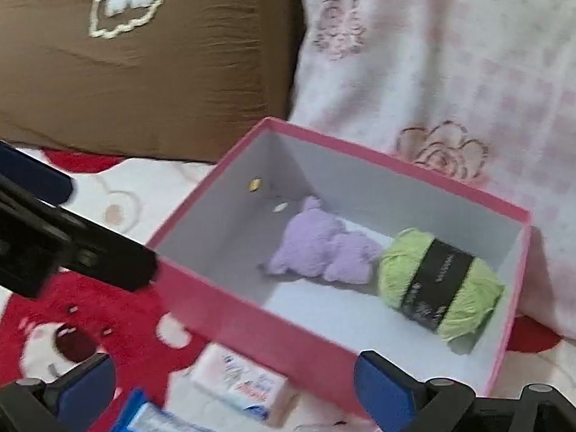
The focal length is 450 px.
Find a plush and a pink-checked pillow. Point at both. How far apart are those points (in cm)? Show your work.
Plush: at (318, 246), depth ≈ 43.4 cm
Pink-checked pillow: at (482, 42), depth ≈ 33.0 cm
Offset in the image plane ≈ 23.4 cm
Depth offset = 43.4 − 33.0 = 10.4 cm
Total distance = √(offset in the image plane² + depth offset²) = √(23.4² + 10.4²) = 25.6 cm
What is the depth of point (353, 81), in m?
0.425
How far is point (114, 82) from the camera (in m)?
0.543
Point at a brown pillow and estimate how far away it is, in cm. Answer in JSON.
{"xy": [150, 37], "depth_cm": 49.8}
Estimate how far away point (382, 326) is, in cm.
41.2
